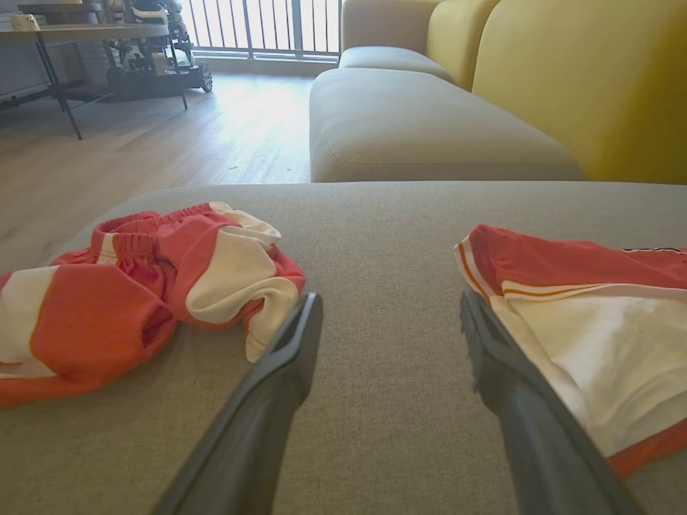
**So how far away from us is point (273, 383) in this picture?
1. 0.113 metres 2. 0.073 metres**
2.

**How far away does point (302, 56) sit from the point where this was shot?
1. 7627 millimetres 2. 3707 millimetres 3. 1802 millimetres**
2.

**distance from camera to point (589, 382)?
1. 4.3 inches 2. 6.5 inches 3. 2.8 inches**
2.

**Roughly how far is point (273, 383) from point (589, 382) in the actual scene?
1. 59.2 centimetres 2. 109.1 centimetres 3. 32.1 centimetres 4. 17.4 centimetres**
4.

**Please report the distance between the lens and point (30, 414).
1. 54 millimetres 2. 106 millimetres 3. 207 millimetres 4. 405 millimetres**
3.

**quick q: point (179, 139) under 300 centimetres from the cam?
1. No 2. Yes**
2.

